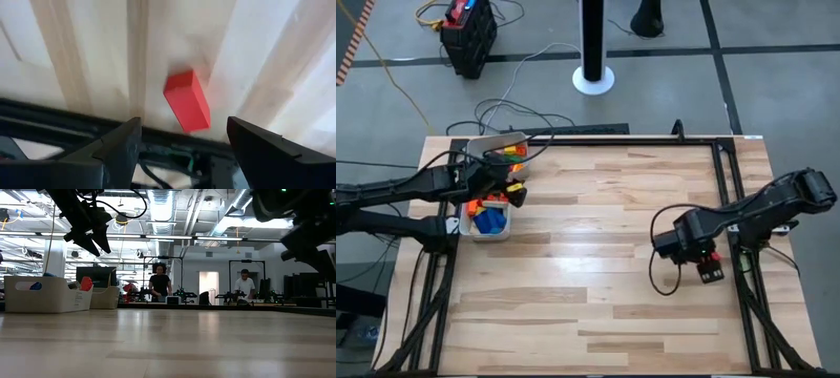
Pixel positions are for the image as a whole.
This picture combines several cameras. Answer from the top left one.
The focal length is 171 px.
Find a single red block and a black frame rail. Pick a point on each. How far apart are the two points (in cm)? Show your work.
Single red block: at (187, 101), depth ~ 16.2 cm
Black frame rail: at (62, 126), depth ~ 24.2 cm
Gap across the image ~ 17.5 cm
Depth gap = 24.2 - 16.2 = 8.0 cm
Distance = sqrt(gap across the image**2 + depth gap**2) = sqrt(17.5**2 + 8.0**2) = 19.2 cm
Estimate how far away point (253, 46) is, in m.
0.15
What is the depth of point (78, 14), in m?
0.15
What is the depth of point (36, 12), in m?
0.15
